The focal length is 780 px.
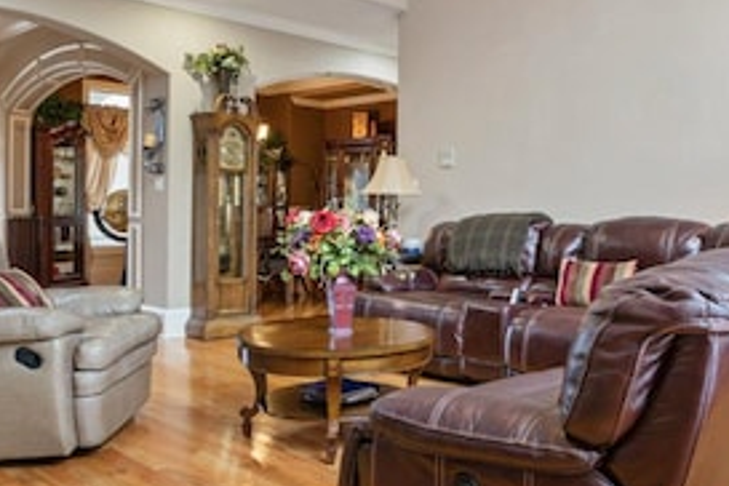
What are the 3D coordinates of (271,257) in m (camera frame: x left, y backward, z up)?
(0.91, -8.32, -0.14)

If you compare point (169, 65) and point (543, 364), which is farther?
point (169, 65)

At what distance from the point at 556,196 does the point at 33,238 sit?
699 cm

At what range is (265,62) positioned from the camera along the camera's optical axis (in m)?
7.02

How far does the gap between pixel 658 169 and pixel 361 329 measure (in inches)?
89.7

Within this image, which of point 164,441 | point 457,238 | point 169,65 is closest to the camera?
point 164,441

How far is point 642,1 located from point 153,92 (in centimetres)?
401

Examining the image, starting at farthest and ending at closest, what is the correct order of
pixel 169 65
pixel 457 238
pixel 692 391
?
pixel 169 65, pixel 457 238, pixel 692 391

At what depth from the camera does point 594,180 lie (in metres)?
5.04

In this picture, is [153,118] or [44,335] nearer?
[44,335]

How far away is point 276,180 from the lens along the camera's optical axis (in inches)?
379

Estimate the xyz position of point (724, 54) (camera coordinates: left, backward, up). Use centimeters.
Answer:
(-215, -432, 112)

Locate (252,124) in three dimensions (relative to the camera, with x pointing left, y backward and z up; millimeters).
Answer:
(868, -6541, 976)

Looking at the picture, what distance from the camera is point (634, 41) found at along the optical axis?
4780 millimetres

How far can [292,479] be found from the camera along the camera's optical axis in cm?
307

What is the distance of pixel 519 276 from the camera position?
4906mm

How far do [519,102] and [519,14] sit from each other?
2.09 feet

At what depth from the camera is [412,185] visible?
5.92m

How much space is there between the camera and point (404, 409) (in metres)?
1.85

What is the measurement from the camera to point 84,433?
3.34 m

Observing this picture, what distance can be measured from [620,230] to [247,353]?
7.65 ft

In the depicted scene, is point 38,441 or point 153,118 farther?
point 153,118

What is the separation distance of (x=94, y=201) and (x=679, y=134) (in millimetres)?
7940
